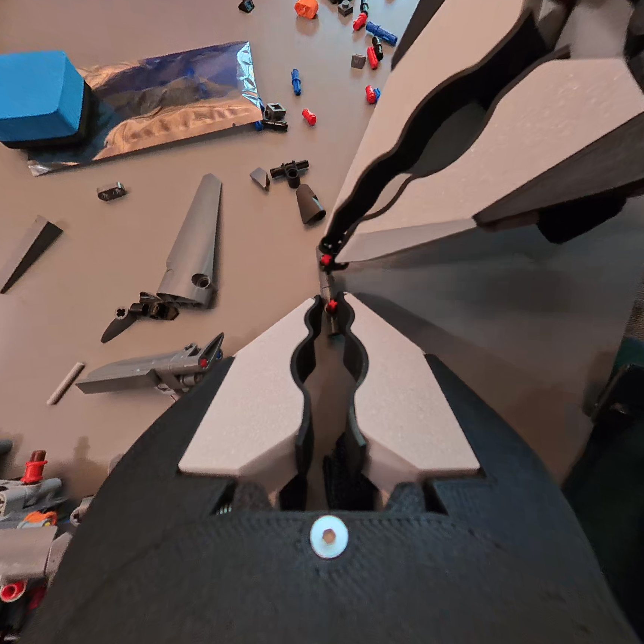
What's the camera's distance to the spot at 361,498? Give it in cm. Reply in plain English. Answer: The range from the camera to the spot at 361,498 is 13.6 cm.
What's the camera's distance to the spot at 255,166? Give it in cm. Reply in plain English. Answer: The range from the camera to the spot at 255,166 is 19.1 cm.
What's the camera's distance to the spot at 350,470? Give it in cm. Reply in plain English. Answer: The range from the camera to the spot at 350,470 is 13.9 cm.
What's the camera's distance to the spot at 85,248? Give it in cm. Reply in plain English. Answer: The range from the camera to the spot at 85,248 is 18.2 cm.
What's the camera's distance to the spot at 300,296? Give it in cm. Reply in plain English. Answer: The range from the camera to the spot at 300,296 is 16.6 cm.
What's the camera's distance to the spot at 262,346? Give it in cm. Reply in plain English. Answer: The range from the camera to the spot at 262,346 is 9.9 cm.
